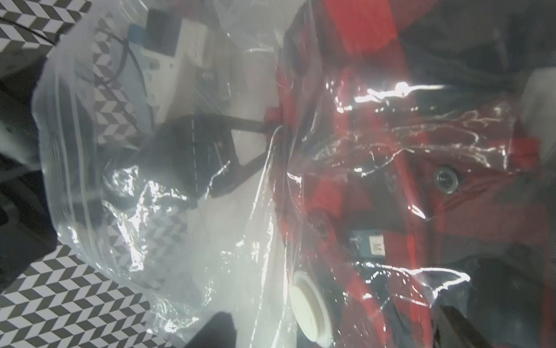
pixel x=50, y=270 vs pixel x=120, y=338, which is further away pixel x=120, y=338
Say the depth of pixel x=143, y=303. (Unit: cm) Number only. 77.8
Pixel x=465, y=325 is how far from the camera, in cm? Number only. 7.6
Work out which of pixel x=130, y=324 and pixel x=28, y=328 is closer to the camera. pixel x=28, y=328
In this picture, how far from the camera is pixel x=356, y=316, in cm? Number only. 18.3
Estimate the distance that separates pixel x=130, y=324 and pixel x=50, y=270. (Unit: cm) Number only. 23.2
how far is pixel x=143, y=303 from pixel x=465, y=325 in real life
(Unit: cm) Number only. 85.6
